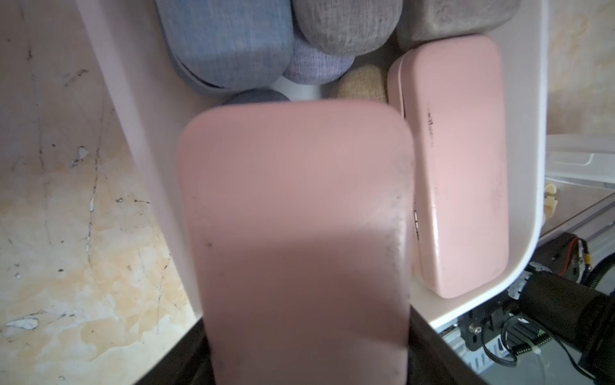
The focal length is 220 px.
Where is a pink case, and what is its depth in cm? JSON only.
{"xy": [445, 79], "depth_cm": 13.2}
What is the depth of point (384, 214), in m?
0.067
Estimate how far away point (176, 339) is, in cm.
17.6
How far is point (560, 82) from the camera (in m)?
0.255
